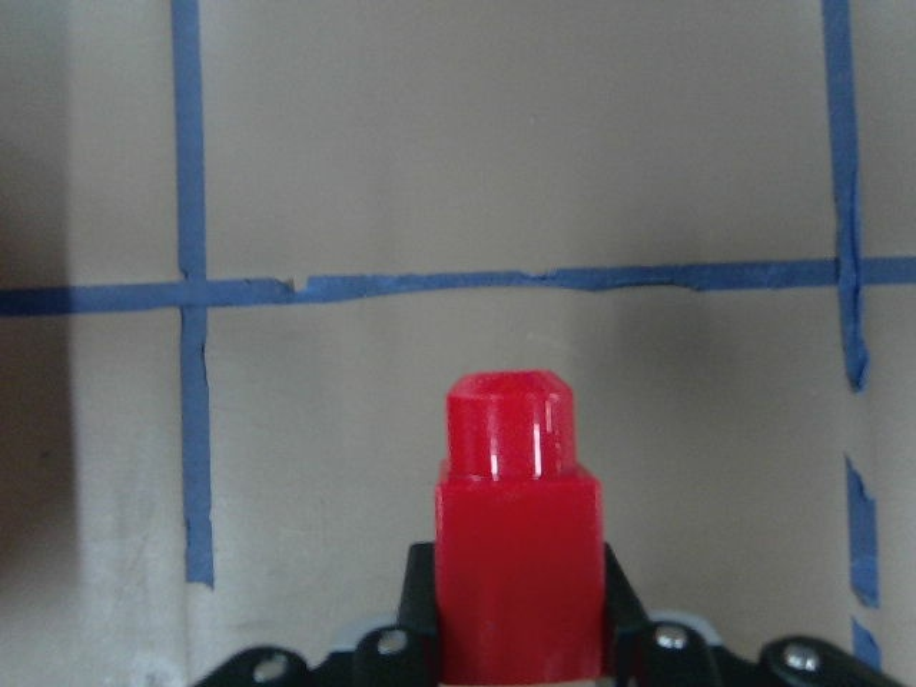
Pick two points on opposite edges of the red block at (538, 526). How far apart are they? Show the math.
Actual span ≈ 3.0 cm
Opposite edges: (437, 531), (600, 524)
Span in pixels = √((600 - 437)² + (531 - 524)²) = 163 px
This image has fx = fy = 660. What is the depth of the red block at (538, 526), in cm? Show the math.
Depth = focal length × actual span / span in pixels = 660 × 3.0 / 163 = 12.1 cm
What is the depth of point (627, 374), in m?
0.24
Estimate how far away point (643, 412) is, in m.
0.24
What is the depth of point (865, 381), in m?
0.24
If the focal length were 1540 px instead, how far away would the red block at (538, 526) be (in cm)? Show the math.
Depth = focal length × actual span / span in pixels = 1540 × 3.0 / 163 = 28.3 cm
